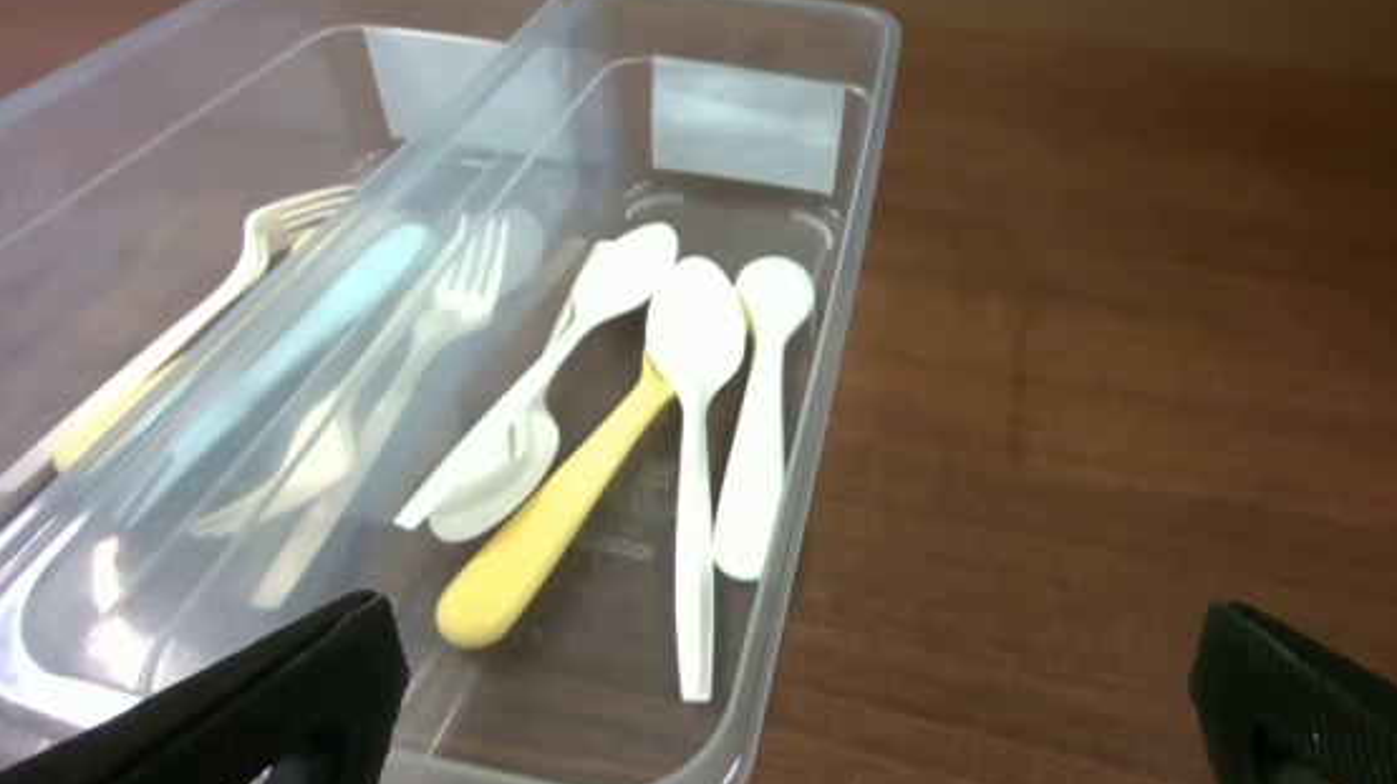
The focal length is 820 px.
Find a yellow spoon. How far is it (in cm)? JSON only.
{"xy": [498, 581], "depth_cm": 23.2}
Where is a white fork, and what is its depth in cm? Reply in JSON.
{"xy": [465, 293], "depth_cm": 33.3}
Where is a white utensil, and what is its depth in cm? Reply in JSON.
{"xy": [772, 281], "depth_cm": 34.9}
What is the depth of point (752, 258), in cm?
37.2
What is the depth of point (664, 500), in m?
0.273
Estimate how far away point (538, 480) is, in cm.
25.9
